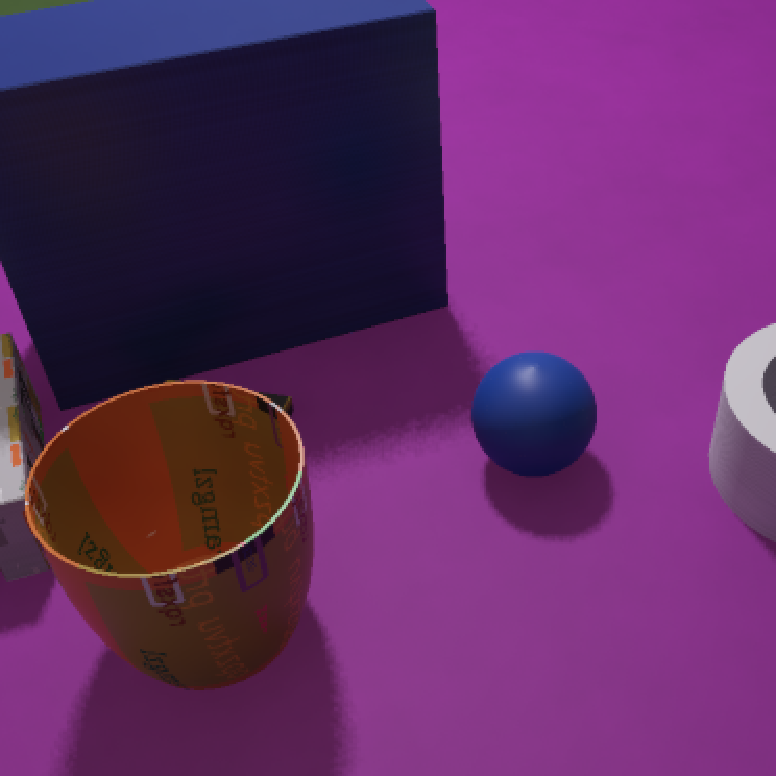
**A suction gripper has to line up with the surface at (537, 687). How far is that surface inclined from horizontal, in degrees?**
approx. 0°

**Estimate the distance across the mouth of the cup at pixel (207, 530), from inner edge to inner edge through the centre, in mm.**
approx. 93 mm

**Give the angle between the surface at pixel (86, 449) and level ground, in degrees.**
approx. 89°

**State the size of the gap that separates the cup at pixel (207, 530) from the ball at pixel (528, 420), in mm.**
approx. 89 mm

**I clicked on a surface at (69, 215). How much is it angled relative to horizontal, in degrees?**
approx. 90°

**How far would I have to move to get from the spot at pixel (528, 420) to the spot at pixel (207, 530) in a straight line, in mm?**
approx. 145 mm

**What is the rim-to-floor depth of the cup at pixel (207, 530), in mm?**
approx. 85 mm

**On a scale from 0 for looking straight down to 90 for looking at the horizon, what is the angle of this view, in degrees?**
approx. 49°

